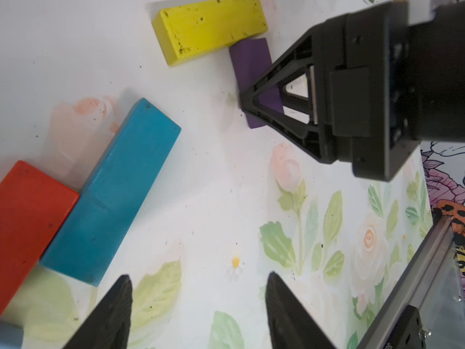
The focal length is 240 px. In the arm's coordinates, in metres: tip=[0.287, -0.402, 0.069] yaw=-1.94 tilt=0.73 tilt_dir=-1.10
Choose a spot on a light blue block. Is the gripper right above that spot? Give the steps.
Light blue block: pixel (83, 248)
Spot straight below the gripper: (149, 244)
Offset right in the picture ~ -0.039 m
Offset up in the picture ~ 0.009 m
Picture right, in the arm's axes = (cos(yaw), sin(yaw)) = (cos(-1.94), sin(-1.94)) = (-0.361, -0.933)
Picture up, in the arm's axes = (-sin(yaw), cos(yaw)) = (0.933, -0.361)
Move = offset right * picture right + offset up * picture up = -0.039 * (-0.361, -0.933) + 0.009 * (0.933, -0.361) = (0.022, 0.033) m
New position = tip + move = (0.287, -0.402) + (0.022, 0.033) = (0.309, -0.369) m
Length of the move = sqrt(0.022**2 + 0.033**2) = 0.040 m
Lined up (within 0.02 m)? 0.040 >= 0.02, so no
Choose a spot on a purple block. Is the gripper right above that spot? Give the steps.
Purple block: pixel (251, 58)
Spot straight below the gripper: (149, 244)
Offset right in the picture ~ 0.073 m
Offset up in the picture ~ 0.119 m
Picture right, in the arm's axes = (cos(yaw), sin(yaw)) = (cos(-1.94), sin(-1.94)) = (-0.361, -0.933)
Picture up, in the arm's axes = (-sin(yaw), cos(yaw)) = (0.933, -0.361)
Move = offset right * picture right + offset up * picture up = 0.073 * (-0.361, -0.933) + 0.119 * (0.933, -0.361) = (0.085, -0.111) m
New position = tip + move = (0.287, -0.402) + (0.085, -0.111) = (0.372, -0.513) m
Length of the move = sqrt(0.085**2 + (-0.111)**2) = 0.140 m
Lined up (within 0.02 m)? 0.140 >= 0.02, so no
